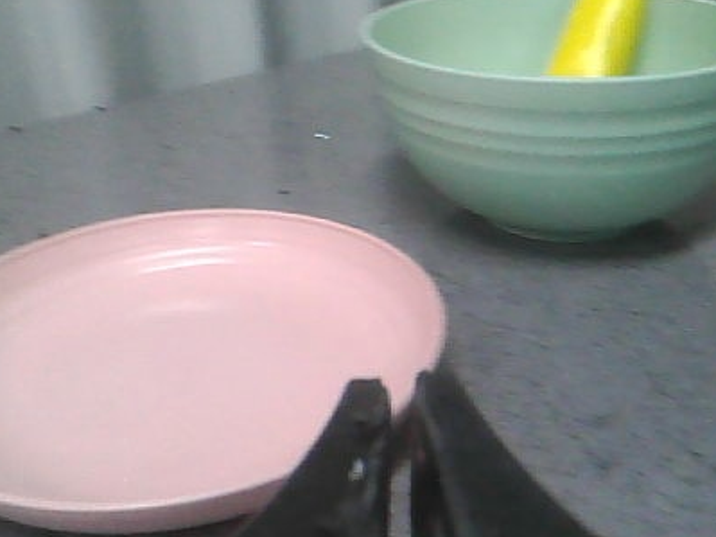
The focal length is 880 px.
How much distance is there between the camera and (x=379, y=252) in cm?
37.9

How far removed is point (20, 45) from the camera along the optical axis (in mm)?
648

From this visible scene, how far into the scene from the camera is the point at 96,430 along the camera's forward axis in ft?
1.03

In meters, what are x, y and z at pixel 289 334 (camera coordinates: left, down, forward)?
(0.028, 0.027, 0.365)

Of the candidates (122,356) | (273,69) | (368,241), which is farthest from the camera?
(273,69)

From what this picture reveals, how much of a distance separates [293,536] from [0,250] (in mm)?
417

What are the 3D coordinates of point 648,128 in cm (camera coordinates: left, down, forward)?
(-11.8, -5.7, 35.4)

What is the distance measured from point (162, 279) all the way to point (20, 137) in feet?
0.86

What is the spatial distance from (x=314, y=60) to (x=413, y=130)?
0.40m

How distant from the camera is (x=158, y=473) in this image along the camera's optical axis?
0.29 metres

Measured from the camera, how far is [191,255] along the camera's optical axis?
1.373 ft

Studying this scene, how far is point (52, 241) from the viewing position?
40.4cm

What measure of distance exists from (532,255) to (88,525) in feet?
0.82

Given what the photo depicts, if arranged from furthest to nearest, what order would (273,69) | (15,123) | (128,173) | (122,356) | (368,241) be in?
(273,69) → (15,123) → (128,173) → (368,241) → (122,356)

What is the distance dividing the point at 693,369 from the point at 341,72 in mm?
473

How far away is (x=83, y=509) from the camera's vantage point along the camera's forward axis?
0.24 m

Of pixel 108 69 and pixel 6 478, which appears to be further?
pixel 108 69

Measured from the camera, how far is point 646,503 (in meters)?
0.28

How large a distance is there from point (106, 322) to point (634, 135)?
9.11 inches

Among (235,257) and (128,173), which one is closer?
(235,257)

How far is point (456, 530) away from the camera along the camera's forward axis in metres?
0.08

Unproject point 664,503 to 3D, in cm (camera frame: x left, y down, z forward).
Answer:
(-9.6, 7.3, 27.7)

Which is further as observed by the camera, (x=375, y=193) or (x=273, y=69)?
(x=273, y=69)
